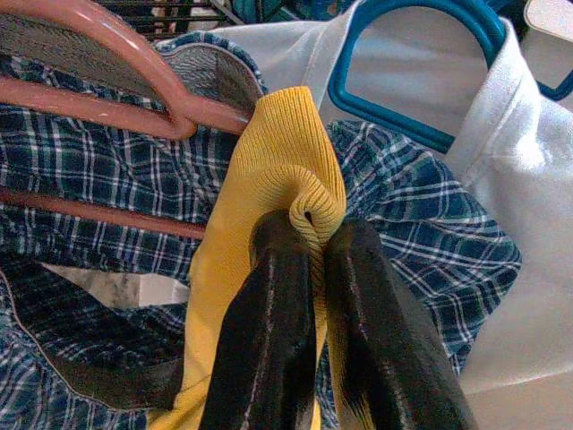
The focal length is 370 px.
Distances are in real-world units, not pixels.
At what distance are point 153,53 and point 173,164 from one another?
53mm

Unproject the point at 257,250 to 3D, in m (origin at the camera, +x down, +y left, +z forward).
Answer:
(0.008, 0.007, 0.081)

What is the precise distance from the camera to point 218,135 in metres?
0.11

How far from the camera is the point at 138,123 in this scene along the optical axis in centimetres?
11.0

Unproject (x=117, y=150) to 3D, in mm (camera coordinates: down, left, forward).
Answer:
(-24, 66, 138)

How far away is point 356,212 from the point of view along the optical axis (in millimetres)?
113

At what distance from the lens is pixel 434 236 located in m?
0.13

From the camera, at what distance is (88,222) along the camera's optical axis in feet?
0.50

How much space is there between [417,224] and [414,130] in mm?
62

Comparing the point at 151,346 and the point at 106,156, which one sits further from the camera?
the point at 151,346

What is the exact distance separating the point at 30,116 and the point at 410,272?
0.15 meters

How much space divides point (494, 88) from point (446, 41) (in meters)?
0.04

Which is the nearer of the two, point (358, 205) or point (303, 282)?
point (303, 282)

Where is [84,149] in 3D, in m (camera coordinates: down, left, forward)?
(-0.025, 0.078, 0.137)

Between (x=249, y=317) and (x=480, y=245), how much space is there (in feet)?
0.35

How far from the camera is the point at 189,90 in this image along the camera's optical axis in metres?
0.10

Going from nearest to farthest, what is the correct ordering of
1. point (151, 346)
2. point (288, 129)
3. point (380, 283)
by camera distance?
point (380, 283) → point (288, 129) → point (151, 346)

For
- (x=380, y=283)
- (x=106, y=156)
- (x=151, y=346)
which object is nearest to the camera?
(x=380, y=283)

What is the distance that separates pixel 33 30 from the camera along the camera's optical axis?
9.1 centimetres

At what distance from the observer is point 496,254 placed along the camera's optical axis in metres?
0.14

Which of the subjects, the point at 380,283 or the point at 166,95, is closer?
the point at 380,283

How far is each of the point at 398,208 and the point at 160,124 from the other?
81 millimetres

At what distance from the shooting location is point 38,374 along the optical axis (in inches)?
6.64
